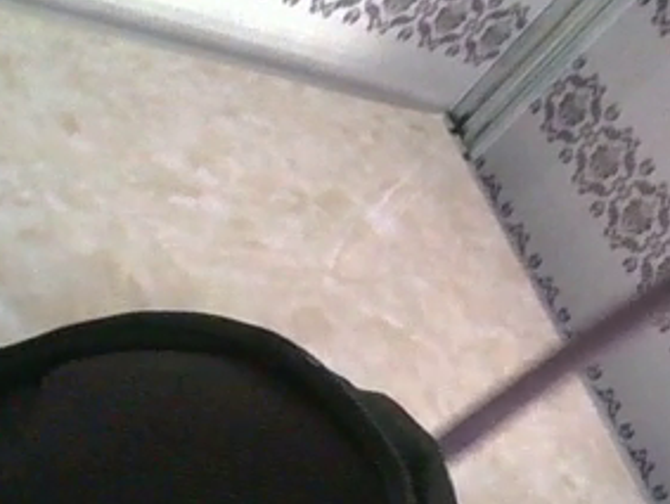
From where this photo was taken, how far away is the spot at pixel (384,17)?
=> Approximately 76.6 centimeters.
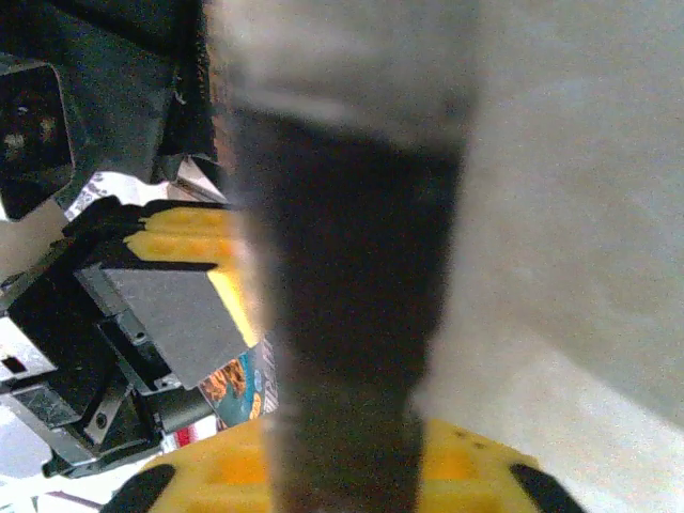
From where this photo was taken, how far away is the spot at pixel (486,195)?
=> Approximately 10.5 centimeters.
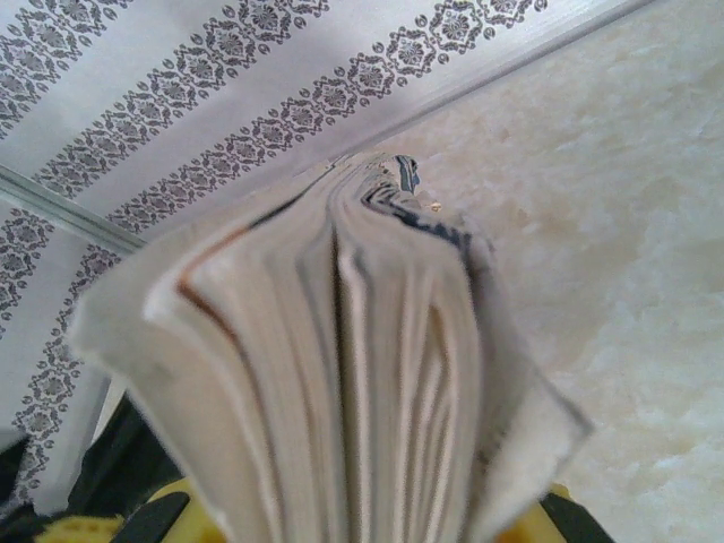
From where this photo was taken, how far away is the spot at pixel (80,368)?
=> Approximately 79.6 centimeters.
